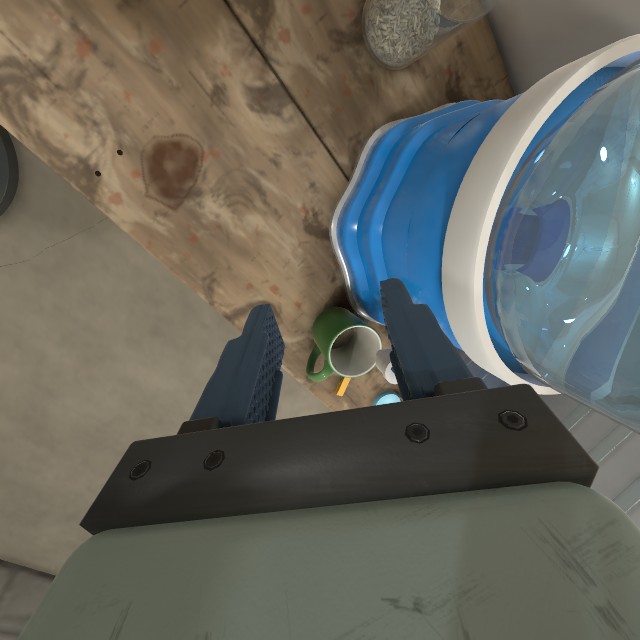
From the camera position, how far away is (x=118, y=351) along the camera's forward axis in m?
1.134

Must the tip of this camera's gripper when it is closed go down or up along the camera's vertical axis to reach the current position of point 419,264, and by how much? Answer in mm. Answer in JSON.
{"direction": "up", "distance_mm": 53}

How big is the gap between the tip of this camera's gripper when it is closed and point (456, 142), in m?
0.236

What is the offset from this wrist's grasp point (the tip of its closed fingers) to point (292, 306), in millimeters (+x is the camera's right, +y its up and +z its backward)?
(-47, 18, -298)

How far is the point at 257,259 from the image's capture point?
16.34 inches

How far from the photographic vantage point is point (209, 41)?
0.327 metres

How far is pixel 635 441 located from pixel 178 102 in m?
0.626

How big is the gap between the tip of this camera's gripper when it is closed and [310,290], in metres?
0.302

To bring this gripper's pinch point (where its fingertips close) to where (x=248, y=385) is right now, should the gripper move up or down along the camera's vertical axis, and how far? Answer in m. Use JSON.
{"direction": "down", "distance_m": 0.025}

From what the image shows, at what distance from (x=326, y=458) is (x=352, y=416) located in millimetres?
11

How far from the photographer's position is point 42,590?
50.91 inches

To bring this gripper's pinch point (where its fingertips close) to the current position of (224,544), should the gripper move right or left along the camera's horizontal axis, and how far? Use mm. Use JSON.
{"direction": "left", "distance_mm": 20}

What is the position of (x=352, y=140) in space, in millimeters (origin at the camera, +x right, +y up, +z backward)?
(45, 246, -401)

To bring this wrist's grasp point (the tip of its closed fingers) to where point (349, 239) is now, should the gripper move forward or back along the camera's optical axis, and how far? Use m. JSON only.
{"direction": "forward", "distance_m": 0.240}

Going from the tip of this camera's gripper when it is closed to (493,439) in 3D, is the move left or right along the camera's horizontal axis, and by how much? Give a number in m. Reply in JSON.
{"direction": "right", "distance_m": 0.027}

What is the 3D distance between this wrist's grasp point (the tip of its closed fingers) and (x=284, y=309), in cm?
30.2

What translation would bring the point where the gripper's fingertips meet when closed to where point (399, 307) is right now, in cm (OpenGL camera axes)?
(2.7, 0.2, 3.7)

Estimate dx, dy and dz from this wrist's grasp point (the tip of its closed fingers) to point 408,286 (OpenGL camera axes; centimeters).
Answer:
(9.5, 3.5, -17.6)

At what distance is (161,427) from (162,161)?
124.8 centimetres

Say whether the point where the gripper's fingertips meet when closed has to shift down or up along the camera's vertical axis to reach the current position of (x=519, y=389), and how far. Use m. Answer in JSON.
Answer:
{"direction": "down", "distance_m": 0.017}
